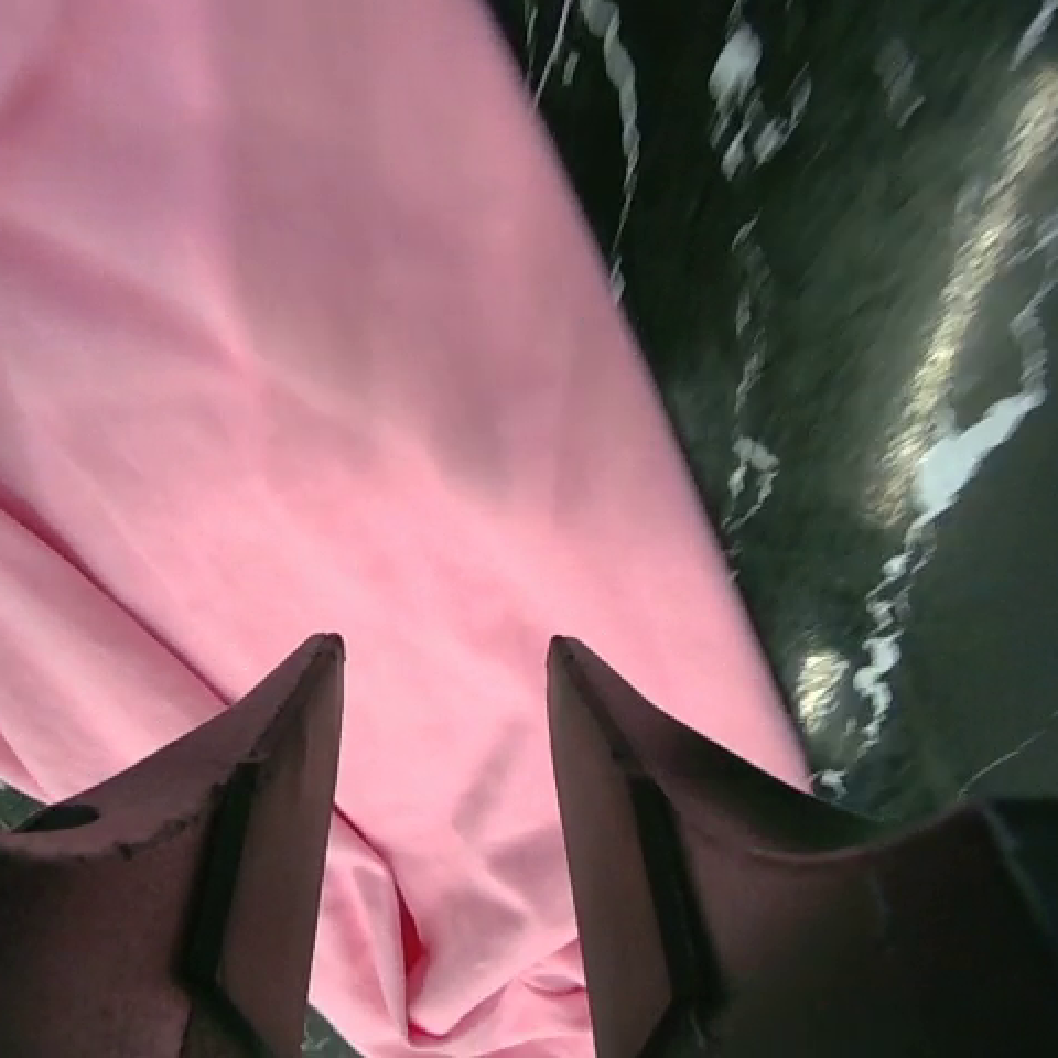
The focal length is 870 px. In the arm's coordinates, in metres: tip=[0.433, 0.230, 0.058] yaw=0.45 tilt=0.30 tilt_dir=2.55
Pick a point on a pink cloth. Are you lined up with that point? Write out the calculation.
Pink cloth: at (181, 331)
Where the gripper would land: (473, 516)
Offset right in the picture ≈ -0.056 m
Offset up in the picture ≈ 0.039 m
Picture right, in the arm's axes = (cos(yaw), sin(yaw)) = (cos(0.45), sin(0.45)) = (0.900, 0.435)
Picture up, in the arm's axes = (-sin(yaw), cos(yaw)) = (-0.435, 0.900)
Move = offset right * picture right + offset up * picture up = -0.056 * (0.900, 0.435) + 0.039 * (-0.435, 0.900) = (-0.067, 0.011) m
Goal = tip + move = (0.433, 0.230) + (-0.067, 0.011) = (0.366, 0.241) m
Distance to move = sqrt((-0.067)^2 + 0.011^2) = 0.068 m
Lined up (within 0.02 m)? 0.068 >= 0.02, so no
